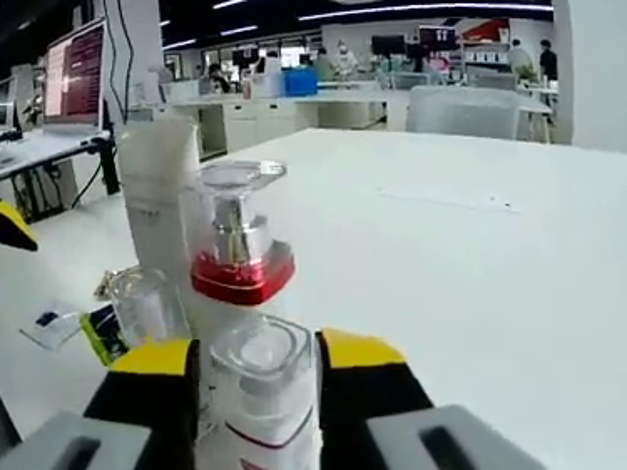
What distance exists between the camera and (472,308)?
0.969 feet

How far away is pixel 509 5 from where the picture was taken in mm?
3737

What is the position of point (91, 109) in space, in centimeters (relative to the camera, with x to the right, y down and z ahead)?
(-43.1, -23.5, 55.4)

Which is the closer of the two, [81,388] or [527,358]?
[81,388]

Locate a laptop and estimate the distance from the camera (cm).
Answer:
(67, 96), 59.8 cm

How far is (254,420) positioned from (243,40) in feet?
17.931

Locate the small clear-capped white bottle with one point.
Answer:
(256, 422)

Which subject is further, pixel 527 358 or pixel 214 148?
pixel 214 148

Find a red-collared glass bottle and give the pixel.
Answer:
(241,238)

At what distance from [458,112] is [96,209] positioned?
1.128 meters

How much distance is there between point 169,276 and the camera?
15.5 centimetres

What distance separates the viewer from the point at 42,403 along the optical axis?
0.185 m

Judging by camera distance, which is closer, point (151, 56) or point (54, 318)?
point (54, 318)

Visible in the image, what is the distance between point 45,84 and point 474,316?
1.011 m

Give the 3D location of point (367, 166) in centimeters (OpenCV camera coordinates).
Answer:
(11.5, -14.1, 72.9)

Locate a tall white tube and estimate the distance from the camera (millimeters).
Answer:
(164, 209), 148 millimeters

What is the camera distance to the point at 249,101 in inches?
112.64

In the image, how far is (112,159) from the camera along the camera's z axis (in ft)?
2.434

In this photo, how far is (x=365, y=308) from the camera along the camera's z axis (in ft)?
1.024

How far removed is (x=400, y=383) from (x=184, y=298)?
106 millimetres

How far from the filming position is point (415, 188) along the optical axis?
0.592 metres
